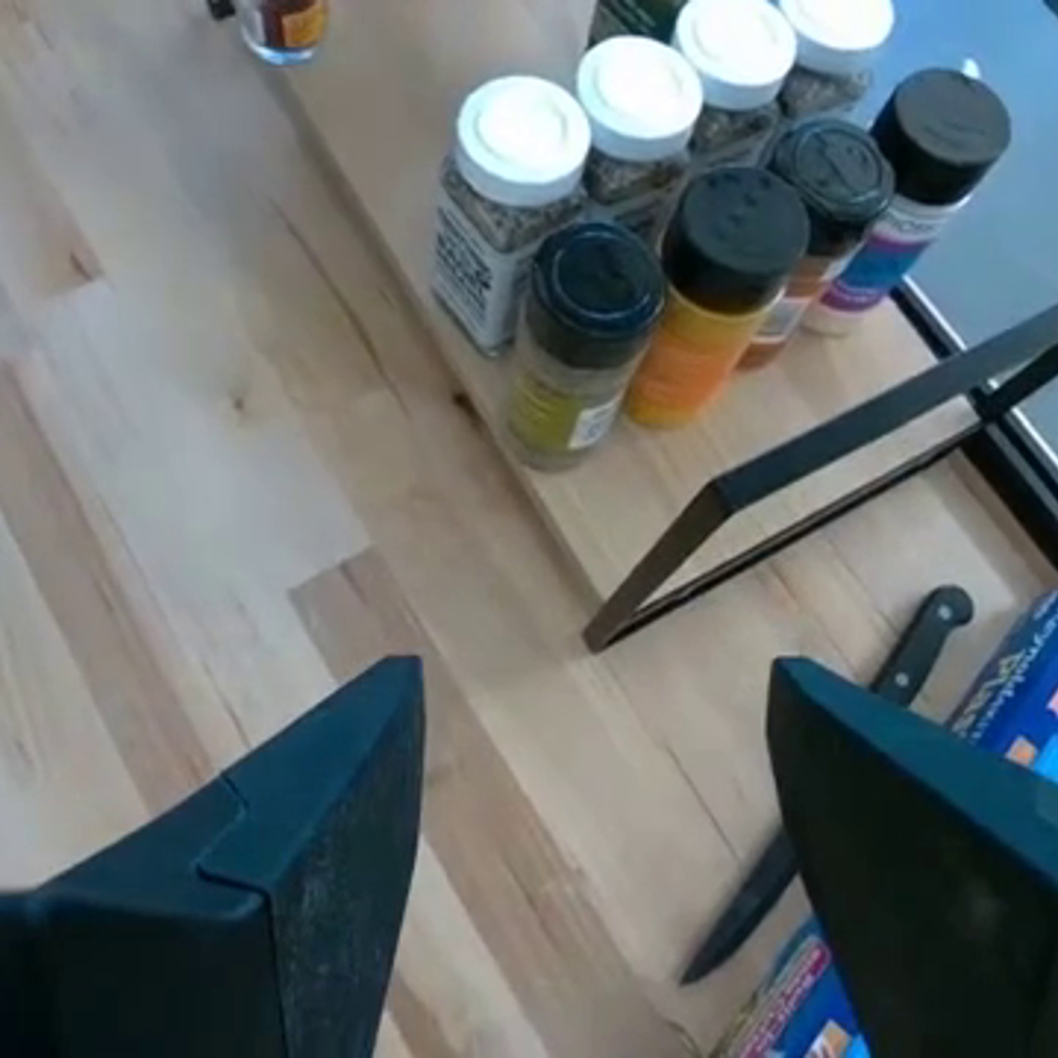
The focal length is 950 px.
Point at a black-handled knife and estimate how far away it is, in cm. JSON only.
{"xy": [947, 606], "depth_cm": 43.1}
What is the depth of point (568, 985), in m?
0.369
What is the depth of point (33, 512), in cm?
40.8
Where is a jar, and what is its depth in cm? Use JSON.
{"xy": [524, 133], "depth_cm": 31.4}
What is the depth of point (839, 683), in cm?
9.7
